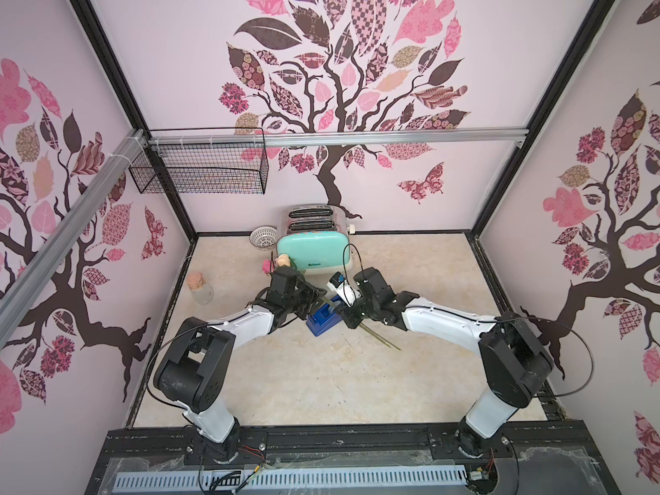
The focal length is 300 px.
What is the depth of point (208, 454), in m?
0.687
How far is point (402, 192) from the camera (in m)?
1.150
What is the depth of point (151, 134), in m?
0.927
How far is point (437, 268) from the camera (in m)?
1.119
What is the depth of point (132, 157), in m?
0.841
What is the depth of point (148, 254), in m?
0.976
